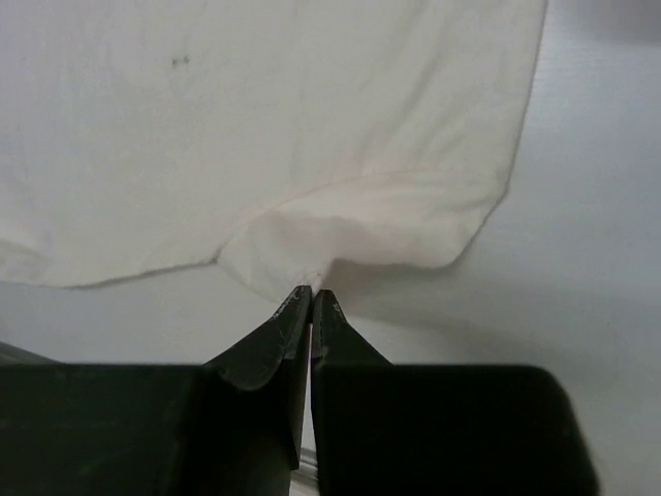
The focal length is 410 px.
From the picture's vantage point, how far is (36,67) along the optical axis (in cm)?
37.1

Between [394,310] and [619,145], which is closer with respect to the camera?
[619,145]

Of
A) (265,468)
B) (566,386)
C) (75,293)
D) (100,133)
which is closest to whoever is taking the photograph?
(265,468)

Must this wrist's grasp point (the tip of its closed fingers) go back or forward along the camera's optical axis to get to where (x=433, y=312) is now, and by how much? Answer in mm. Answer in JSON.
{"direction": "forward", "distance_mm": 120}

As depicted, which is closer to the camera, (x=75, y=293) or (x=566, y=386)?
(x=566, y=386)

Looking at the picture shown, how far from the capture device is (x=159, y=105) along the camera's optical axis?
0.325 m

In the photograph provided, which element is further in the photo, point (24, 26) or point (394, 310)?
point (24, 26)

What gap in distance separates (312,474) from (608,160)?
312 millimetres

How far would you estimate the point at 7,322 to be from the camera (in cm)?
46.1

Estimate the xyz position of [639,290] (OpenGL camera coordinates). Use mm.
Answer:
(172, -20, -223)

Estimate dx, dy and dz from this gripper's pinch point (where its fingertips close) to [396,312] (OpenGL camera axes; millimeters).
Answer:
(51, -24, -130)

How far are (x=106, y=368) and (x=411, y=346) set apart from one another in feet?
0.859

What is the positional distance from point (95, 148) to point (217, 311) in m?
0.186

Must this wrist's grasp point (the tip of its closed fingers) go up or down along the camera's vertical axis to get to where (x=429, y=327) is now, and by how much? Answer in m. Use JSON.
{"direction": "down", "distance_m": 0.032}

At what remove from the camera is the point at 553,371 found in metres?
0.248

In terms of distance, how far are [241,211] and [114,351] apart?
0.215 metres

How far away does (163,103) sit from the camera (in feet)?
1.060

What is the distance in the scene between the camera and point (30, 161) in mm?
397

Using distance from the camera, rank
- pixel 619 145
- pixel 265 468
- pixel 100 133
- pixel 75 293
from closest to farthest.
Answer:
pixel 265 468 → pixel 619 145 → pixel 100 133 → pixel 75 293

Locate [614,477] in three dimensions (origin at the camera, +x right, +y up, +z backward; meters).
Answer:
(0.174, -0.138, -0.247)

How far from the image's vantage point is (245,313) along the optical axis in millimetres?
329

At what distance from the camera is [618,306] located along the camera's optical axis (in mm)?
228

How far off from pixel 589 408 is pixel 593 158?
0.149 meters

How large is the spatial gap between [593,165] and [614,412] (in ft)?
0.482

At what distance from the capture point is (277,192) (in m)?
0.297

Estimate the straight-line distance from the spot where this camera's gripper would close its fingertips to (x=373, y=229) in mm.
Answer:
117

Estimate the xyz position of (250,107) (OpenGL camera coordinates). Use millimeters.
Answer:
(-59, 106, -294)
